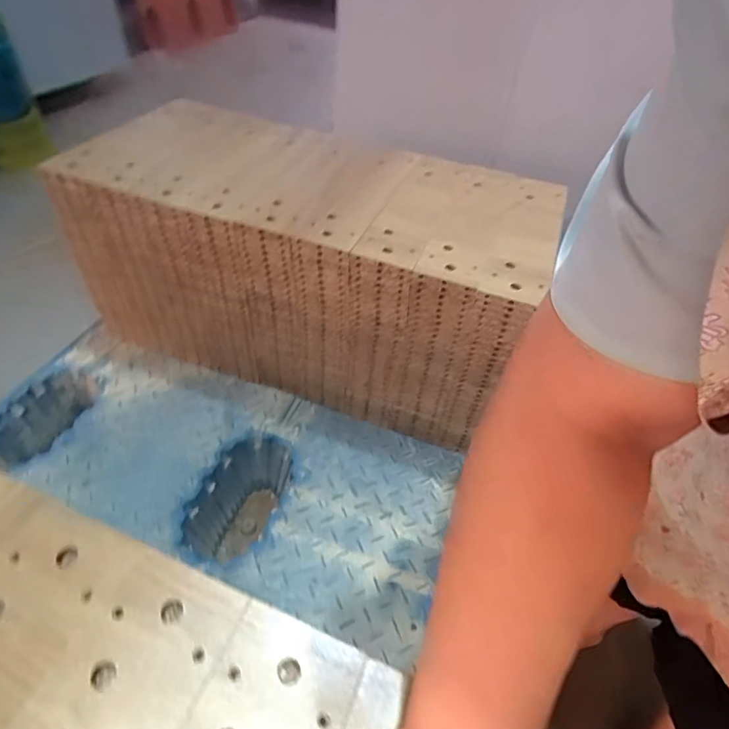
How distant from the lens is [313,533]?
73.7 centimetres

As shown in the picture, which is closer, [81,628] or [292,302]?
[81,628]

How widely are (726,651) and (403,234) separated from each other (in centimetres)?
60.4

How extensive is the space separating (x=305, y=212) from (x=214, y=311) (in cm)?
24.4

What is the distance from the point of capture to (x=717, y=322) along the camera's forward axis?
157mm

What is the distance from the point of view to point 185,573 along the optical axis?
1.120 ft

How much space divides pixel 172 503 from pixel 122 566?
439mm

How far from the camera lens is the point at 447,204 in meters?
0.766

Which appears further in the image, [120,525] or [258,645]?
[120,525]

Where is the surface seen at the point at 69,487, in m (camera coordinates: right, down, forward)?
(-0.469, 0.196, 0.747)

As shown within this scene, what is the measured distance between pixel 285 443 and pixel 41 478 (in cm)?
39.0

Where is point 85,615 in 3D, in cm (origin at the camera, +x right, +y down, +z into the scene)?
(-18.9, 17.0, 31.9)

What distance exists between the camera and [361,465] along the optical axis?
0.827 m

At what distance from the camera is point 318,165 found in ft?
2.764

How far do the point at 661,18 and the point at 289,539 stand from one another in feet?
5.793

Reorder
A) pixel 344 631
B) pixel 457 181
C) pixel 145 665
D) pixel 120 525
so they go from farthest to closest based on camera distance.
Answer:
pixel 457 181 > pixel 120 525 > pixel 344 631 > pixel 145 665

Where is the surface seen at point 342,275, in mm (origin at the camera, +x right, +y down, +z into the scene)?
(-31, -128, 669)

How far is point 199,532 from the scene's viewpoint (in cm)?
77.9

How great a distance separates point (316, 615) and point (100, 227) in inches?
26.92

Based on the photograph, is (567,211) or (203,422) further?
(203,422)

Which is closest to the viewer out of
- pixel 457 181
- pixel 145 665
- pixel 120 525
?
pixel 145 665

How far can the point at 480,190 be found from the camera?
791 mm

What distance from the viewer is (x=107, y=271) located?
815 mm
